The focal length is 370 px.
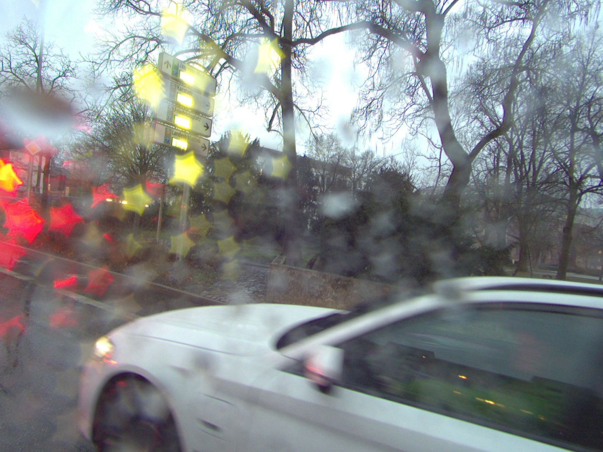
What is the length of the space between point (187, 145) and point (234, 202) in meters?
18.4

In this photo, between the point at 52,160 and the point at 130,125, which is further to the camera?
the point at 52,160

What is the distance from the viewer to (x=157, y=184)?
37.1 m

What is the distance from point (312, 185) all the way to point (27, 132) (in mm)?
30925

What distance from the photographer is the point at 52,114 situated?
13.6m

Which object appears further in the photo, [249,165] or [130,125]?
[249,165]

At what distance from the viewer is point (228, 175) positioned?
3022 centimetres

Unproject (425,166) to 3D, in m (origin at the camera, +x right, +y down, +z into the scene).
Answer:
(3.75, -1.74, 11.66)

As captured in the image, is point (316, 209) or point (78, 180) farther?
point (316, 209)

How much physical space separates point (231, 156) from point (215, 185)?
2.97 m

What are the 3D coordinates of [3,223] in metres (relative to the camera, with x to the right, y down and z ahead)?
(-12.91, -0.12, 15.40)

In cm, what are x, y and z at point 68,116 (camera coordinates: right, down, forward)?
(-893, -403, 1384)

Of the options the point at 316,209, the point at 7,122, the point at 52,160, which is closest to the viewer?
the point at 7,122

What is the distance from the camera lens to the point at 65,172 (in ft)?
46.0

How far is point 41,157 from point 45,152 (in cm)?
24

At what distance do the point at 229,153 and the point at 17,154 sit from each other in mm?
19634

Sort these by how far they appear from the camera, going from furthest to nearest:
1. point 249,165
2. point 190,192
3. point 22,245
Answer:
1. point 249,165
2. point 190,192
3. point 22,245

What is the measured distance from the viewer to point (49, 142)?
13667mm

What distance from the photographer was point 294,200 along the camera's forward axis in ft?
60.5

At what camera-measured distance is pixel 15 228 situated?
13126 mm

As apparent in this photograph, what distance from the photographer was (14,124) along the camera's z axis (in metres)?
13.0

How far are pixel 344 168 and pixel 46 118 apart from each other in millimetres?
34737

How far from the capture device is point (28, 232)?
43.0ft
